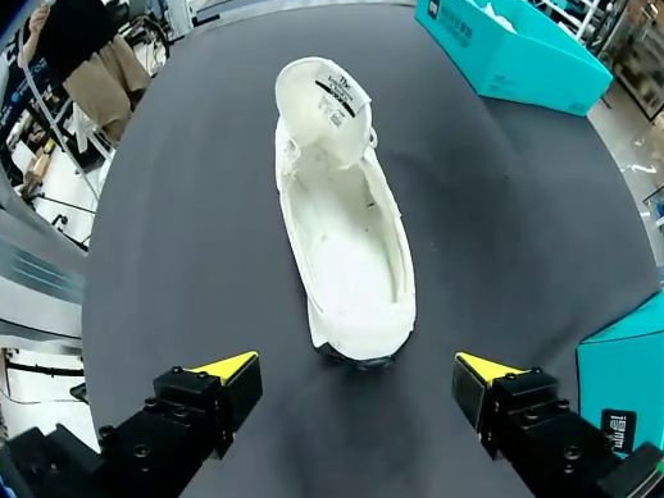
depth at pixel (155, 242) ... 11.3 inches
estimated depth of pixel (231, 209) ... 11.5 inches
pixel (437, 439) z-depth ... 7.6 inches
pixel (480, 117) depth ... 12.7 inches
